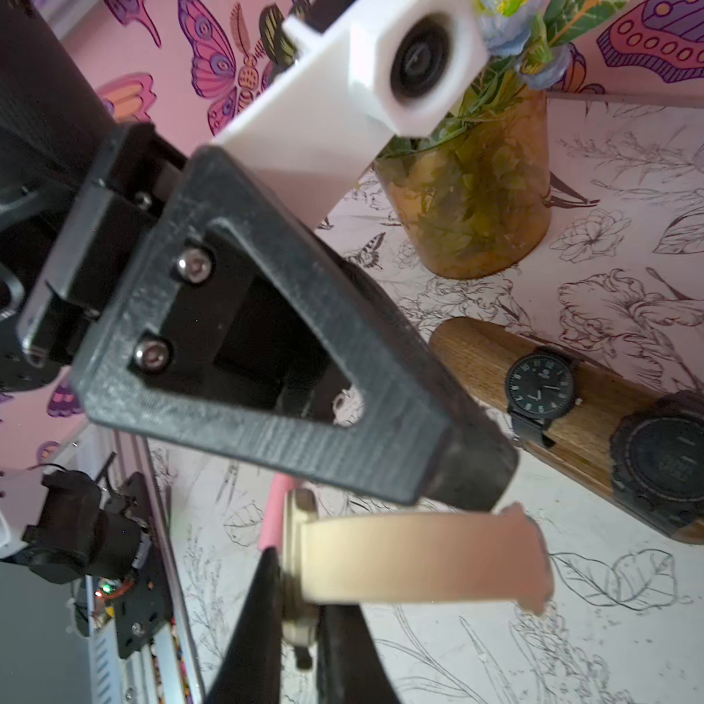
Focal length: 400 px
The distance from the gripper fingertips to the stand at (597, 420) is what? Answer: 22.2 cm
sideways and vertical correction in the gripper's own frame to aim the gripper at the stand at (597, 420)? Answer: right 17.4 cm and down 5.3 cm
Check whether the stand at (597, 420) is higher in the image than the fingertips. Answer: yes
